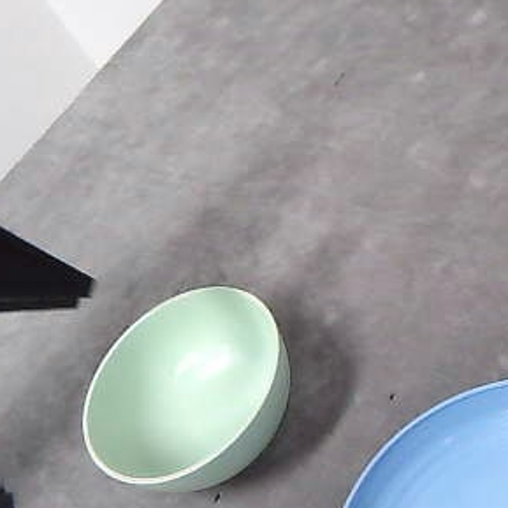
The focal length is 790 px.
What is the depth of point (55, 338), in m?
0.64
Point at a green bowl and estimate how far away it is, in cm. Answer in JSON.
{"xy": [187, 394], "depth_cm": 53.3}
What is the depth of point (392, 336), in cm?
49.0
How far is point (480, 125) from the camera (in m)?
0.56
